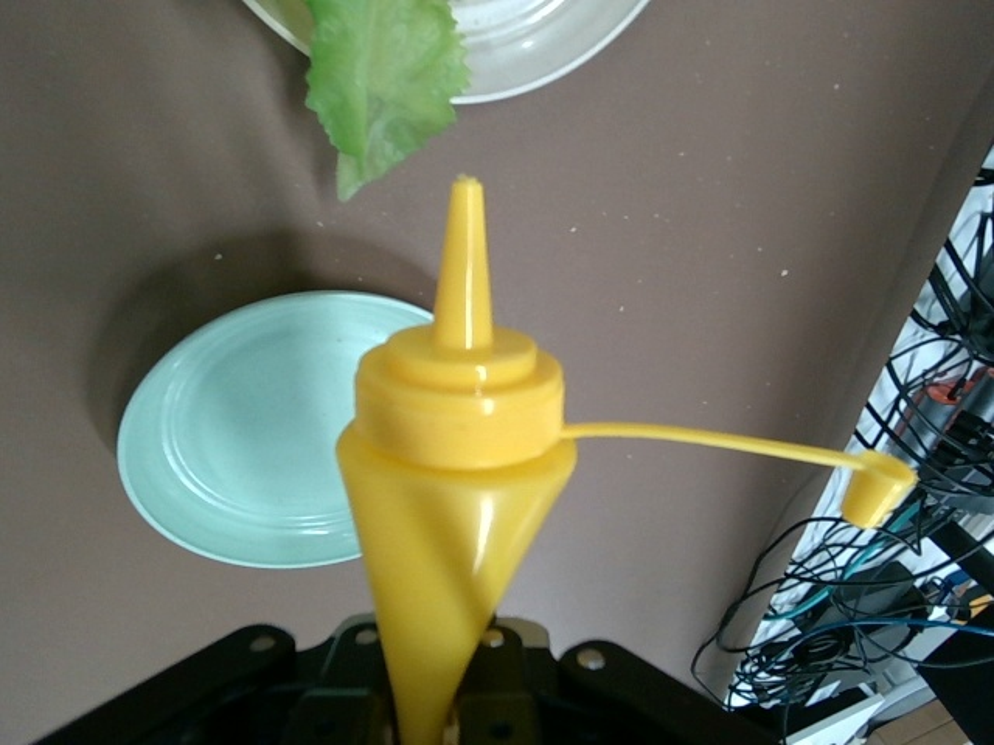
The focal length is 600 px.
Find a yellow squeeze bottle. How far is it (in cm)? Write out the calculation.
Pixel: (457, 461)
Endpoints: (355, 421), (546, 514)
Size in the image = sqrt((546 - 355)^2 + (514 - 421)^2) = 212 px
Physical size: about 3.8 cm
Distance from the camera = focal length * physical size / size in the image = 600 * 3.8 / 212 = 10.8 cm
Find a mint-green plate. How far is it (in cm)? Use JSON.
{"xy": [233, 426], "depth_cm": 32.3}
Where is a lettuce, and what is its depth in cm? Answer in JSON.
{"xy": [389, 70], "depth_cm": 21.8}
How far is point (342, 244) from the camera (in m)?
0.287
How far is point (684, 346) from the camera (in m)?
0.422
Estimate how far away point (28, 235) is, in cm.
23.9
